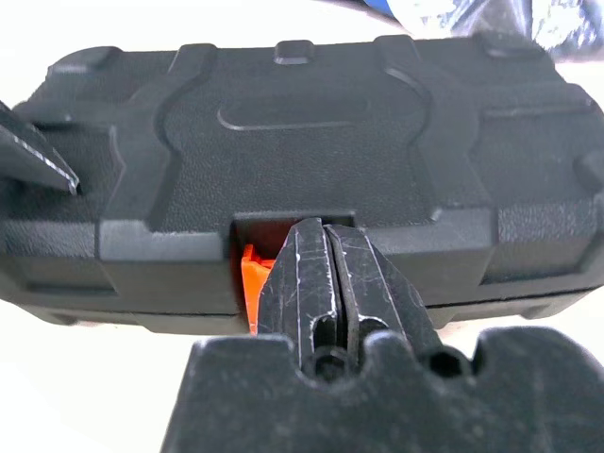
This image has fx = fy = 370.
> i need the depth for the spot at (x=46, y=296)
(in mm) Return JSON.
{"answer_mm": 130}
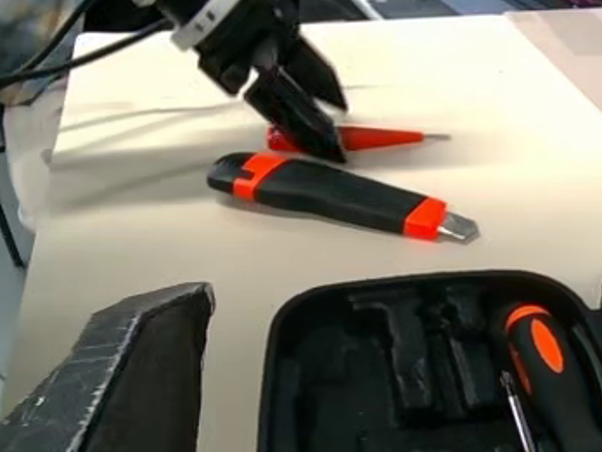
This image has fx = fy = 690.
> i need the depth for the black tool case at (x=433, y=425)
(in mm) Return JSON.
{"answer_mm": 253}
